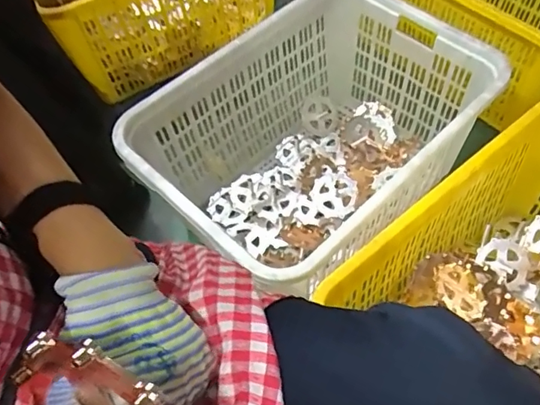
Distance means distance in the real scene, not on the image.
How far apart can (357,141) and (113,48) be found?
0.818 m

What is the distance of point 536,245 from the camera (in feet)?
3.760

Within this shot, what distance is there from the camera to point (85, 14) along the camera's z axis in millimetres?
1433

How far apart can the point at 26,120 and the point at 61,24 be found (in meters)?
1.186

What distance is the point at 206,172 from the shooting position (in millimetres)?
1383

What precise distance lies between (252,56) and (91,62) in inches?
21.69

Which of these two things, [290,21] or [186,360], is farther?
[290,21]

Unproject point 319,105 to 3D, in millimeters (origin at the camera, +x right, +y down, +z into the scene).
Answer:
(159, -304, 1502)

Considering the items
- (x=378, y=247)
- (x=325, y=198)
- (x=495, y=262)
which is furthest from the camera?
(x=325, y=198)

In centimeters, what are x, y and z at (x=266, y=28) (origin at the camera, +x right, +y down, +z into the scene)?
(-0.5, -46.2, 130.5)

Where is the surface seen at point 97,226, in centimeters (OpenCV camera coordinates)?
(-11.8, 1.7, 33.6)

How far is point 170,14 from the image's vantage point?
5.229 feet

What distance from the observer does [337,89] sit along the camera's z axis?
1541 mm

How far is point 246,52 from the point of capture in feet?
4.180

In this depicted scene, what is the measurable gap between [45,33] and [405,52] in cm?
94.5

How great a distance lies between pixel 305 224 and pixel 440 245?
1.210ft

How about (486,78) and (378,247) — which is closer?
(378,247)

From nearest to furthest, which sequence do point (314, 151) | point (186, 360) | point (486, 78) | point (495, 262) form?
point (186, 360) → point (495, 262) → point (486, 78) → point (314, 151)

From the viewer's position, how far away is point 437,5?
1352 millimetres

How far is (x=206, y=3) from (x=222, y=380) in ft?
5.022

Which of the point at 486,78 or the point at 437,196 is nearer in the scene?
the point at 437,196

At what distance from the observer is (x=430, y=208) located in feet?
2.934

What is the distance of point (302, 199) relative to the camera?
4.410ft
